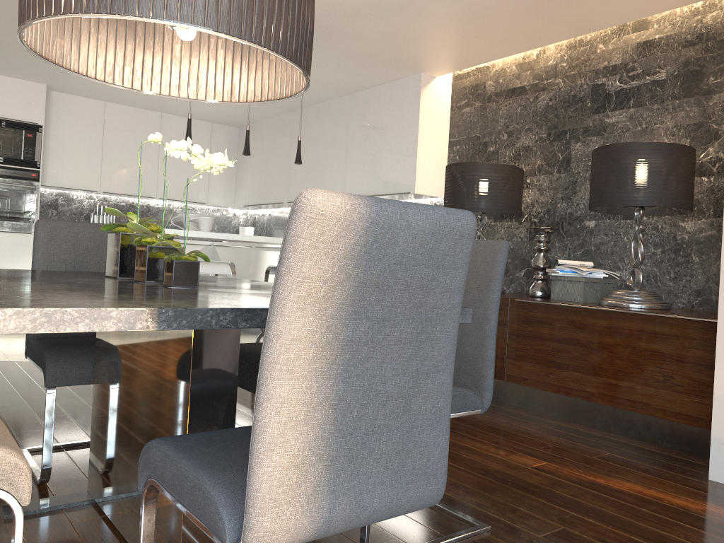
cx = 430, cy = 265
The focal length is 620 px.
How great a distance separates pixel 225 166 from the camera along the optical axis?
2040 millimetres

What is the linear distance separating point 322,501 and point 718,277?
130 inches

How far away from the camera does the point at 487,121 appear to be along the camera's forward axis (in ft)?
17.0

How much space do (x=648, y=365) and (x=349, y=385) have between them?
8.49ft

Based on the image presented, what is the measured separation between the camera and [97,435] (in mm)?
2083

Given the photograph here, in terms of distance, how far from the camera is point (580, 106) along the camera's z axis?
4477mm

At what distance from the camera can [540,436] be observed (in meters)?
3.26

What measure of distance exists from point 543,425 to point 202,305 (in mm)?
2673

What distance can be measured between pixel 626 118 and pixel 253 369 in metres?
3.07

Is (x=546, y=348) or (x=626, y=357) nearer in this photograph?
(x=626, y=357)

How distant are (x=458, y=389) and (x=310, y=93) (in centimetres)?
491

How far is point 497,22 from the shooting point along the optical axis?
414 centimetres

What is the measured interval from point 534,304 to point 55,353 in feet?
8.36

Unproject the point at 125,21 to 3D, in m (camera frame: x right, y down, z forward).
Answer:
(-0.75, -0.60, 1.54)

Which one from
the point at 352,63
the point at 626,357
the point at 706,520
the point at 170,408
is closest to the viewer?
the point at 170,408

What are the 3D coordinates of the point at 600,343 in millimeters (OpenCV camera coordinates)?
(945, 433, 3456)

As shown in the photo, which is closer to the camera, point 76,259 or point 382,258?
point 382,258

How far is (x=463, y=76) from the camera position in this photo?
213 inches

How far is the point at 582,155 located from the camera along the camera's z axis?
4.45 meters

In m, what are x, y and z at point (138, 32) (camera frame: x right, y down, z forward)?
(-0.75, -0.60, 1.61)

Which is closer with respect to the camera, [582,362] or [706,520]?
[706,520]

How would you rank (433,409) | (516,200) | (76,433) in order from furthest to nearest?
1. (516,200)
2. (76,433)
3. (433,409)

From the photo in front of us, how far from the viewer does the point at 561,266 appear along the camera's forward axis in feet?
13.3
